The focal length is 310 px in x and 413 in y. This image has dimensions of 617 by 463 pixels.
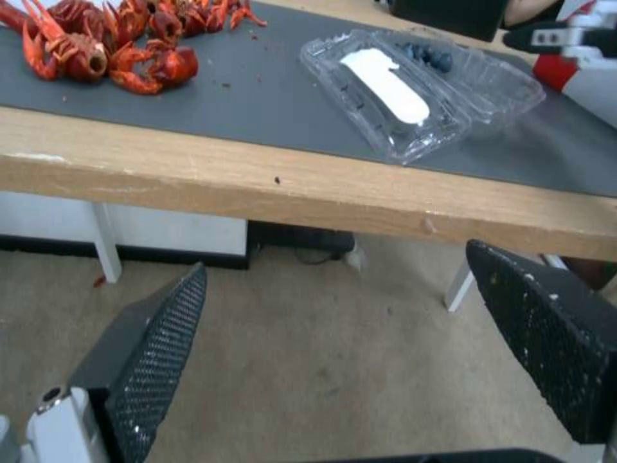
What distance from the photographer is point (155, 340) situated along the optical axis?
0.08 metres

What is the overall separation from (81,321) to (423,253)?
1298 millimetres

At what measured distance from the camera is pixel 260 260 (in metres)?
1.22

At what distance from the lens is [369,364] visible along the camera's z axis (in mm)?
1018

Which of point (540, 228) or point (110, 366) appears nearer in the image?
point (110, 366)

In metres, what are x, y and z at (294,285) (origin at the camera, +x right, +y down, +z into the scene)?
(-0.051, 0.132, 1.165)

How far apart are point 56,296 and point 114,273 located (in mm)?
172

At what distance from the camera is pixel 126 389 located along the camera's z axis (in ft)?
0.23

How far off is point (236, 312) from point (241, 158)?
0.87 m

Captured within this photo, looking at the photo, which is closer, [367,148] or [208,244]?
[367,148]

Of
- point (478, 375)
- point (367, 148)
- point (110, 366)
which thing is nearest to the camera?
point (110, 366)

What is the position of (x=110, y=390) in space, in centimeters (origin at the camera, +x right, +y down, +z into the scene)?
(-4.2, 2.4, 6.7)

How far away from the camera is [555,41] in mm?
307

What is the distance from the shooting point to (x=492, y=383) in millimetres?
1065

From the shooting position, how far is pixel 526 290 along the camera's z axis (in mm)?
88

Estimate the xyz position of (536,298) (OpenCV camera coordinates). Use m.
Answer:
(0.061, 0.012, 0.084)

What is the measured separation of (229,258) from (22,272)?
66.8cm

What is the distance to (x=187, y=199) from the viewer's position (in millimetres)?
217

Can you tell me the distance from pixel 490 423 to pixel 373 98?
992 mm

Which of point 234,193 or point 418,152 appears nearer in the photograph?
point 234,193

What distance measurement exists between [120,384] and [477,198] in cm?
26.7

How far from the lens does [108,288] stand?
1.05 metres

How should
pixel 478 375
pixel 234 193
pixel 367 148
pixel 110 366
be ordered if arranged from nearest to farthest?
pixel 110 366
pixel 234 193
pixel 367 148
pixel 478 375
